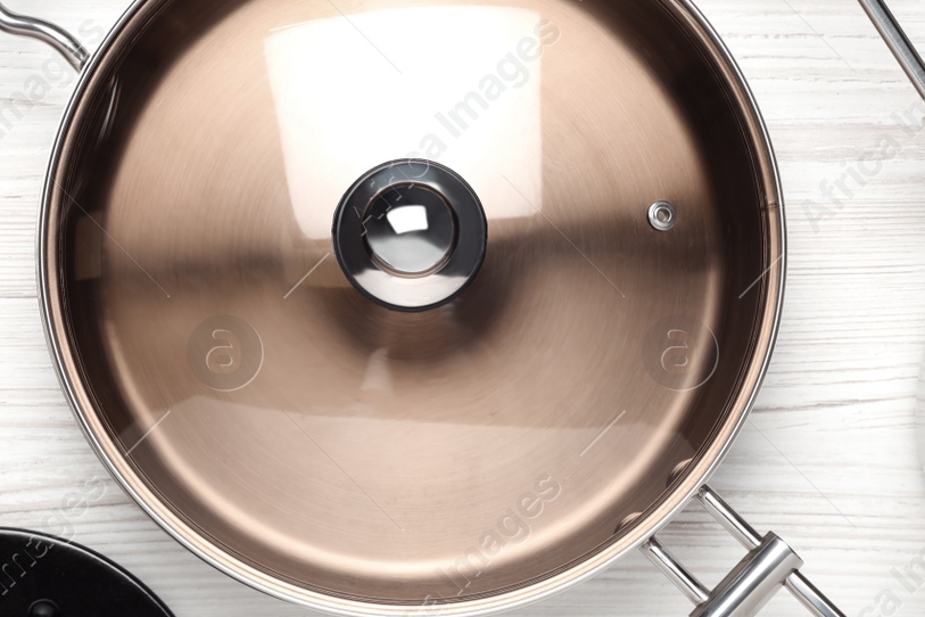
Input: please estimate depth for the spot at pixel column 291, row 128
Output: Around 52.1cm.
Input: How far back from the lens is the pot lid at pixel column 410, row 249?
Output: Around 49.4cm.
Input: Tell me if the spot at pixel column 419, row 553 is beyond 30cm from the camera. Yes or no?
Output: Yes.
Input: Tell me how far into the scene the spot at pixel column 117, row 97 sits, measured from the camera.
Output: Around 53.6cm.
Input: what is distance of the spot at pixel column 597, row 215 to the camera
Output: Around 52.5cm.
